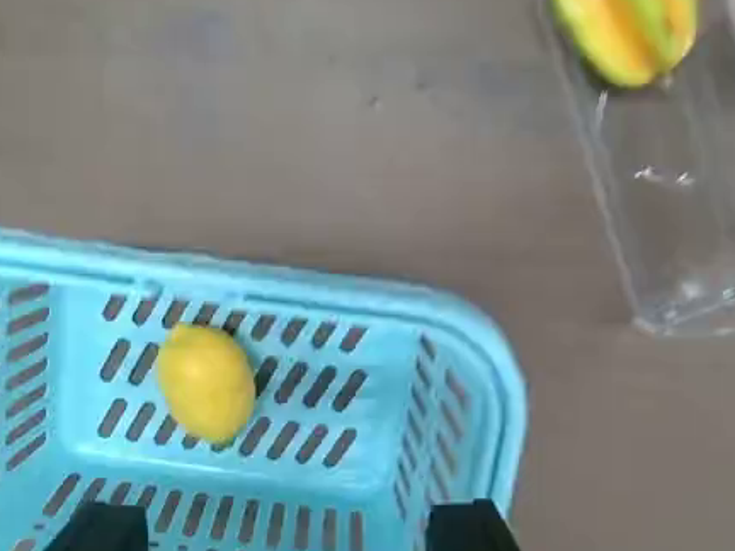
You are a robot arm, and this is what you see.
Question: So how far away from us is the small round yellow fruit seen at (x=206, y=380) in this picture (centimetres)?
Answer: That's 44.8 cm.

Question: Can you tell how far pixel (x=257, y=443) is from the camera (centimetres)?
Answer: Roughly 50.7 cm from the viewpoint.

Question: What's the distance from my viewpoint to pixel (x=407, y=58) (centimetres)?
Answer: About 46.2 cm.

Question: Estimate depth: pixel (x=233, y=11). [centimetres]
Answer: I'd estimate 45.2 cm.

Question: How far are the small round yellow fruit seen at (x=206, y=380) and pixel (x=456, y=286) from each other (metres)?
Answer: Just about 0.194 m.

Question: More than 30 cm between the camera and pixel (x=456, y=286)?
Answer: Yes

